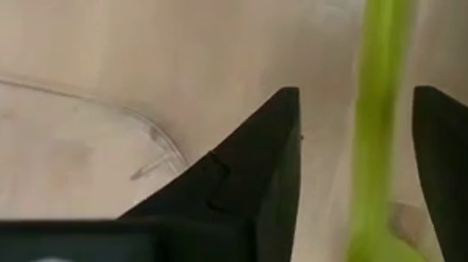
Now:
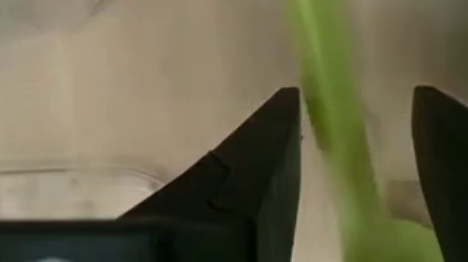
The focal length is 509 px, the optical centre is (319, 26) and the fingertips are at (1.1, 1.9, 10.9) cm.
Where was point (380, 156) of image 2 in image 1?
[395, 159]
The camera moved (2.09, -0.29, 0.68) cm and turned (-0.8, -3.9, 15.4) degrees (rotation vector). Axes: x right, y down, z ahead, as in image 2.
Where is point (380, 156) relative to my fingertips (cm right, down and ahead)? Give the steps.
Same point in image 1: (395, 159)
Lens distortion: small
With the camera's turn undone = (395, 159) rotated by (0.8, 3.9, -15.4) degrees = (462, 124)
Shift in x = 462 − 380 = 82 px
Pixels from centre = 462 − 319 = 143 px
Depth = (focal length × move right − pixels from centre × move ahead) ÷ shift = (509 × 2.09 − 143 × 0.68) ÷ 82 = (1063.81 − 97.24) ÷ 82 = 966.57 ÷ 82 = 11.8 cm
Right of the camera = (x − centre x) × depth ÷ focal length = (380 − 319) × 11.8 ÷ 509 = 1.4 cm
Down from the camera = (y − centre y) × depth ÷ focal length = (156 − 26) × 11.8 ÷ 509 = 3.0 cm
From the fingertips = (right, down, depth) − fingertips = (1.4, 3.0, 11.8) − (1.1, 1.9, 10.9) = (0.3, 1.1, 0.9) cm
Is that point where the fingertips would close? maybe
